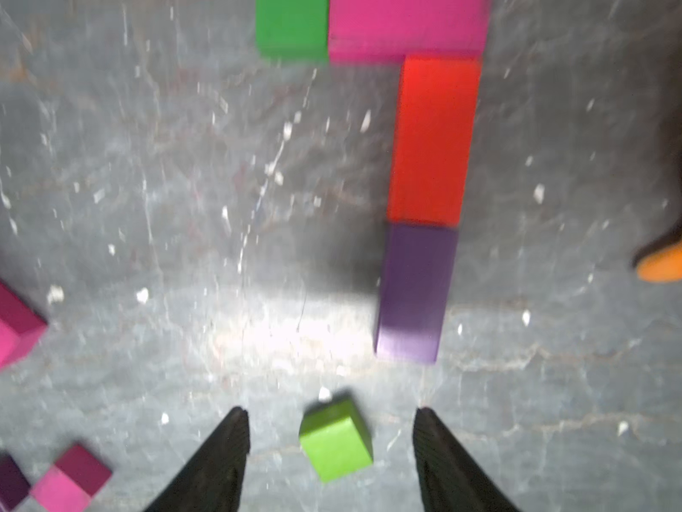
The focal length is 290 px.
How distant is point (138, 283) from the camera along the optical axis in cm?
15.5

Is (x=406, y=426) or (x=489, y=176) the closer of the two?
(x=489, y=176)

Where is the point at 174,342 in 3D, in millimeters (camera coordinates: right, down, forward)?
(-94, 46, 160)

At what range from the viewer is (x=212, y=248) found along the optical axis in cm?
14.9

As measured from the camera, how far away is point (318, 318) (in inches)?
6.02

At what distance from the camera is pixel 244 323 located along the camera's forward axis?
15.6cm

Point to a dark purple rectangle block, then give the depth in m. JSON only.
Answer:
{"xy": [412, 292], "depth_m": 0.132}

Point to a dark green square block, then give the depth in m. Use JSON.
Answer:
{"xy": [293, 26], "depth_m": 0.113}

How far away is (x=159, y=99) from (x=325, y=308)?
125 millimetres

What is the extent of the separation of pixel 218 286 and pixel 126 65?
10.7 centimetres

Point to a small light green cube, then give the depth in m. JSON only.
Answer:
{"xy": [335, 438], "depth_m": 0.151}

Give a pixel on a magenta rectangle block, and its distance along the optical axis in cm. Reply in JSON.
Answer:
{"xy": [406, 31], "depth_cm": 11.2}

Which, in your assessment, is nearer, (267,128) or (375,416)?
(267,128)

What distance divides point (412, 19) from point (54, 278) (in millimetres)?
215

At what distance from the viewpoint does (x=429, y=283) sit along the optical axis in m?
0.130

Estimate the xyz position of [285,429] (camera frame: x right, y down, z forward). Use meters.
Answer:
(-0.032, 0.095, 0.168)

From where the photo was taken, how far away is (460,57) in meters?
0.112

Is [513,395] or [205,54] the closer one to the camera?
[205,54]

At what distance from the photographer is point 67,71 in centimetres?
13.6

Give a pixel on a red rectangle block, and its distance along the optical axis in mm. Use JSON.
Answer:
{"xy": [432, 141], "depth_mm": 118}

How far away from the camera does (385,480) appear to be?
0.560 ft

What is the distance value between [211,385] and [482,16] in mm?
208
